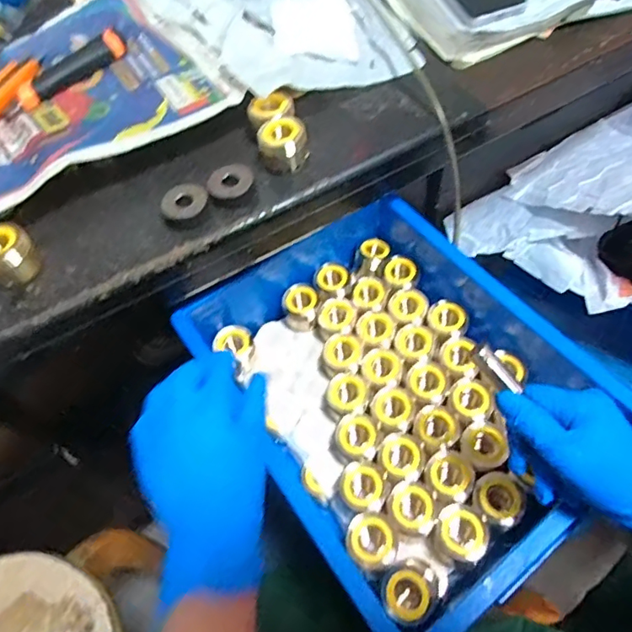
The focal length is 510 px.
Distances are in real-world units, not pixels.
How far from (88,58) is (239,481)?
460 millimetres

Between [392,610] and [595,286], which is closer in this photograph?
[392,610]

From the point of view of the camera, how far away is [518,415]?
0.333 meters

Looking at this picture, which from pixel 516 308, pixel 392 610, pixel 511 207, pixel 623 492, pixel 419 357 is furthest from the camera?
pixel 511 207

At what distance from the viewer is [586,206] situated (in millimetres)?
588

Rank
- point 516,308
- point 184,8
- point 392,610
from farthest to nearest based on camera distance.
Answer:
1. point 184,8
2. point 516,308
3. point 392,610

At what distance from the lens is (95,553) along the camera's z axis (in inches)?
27.57

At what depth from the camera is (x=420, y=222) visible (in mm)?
510

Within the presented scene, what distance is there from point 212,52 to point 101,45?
120 millimetres

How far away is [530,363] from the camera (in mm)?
486

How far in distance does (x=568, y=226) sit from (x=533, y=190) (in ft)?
0.288

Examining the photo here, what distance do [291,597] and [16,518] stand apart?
17.53 inches

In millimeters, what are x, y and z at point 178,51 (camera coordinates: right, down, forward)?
(-146, -283, 533)

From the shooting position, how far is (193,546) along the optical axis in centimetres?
31.7

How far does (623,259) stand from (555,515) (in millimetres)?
364

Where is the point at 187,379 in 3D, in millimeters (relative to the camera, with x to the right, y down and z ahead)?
(-94, 45, 384)

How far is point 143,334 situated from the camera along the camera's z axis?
0.620 metres

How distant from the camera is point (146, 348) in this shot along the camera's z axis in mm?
633

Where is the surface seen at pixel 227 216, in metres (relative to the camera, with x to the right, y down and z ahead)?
(-0.077, -0.088, 0.447)

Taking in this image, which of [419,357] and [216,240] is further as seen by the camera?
[419,357]

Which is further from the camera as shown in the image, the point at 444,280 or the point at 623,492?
the point at 444,280

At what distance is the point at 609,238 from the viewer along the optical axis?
23.20 inches

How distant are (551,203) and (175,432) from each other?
53.1 cm
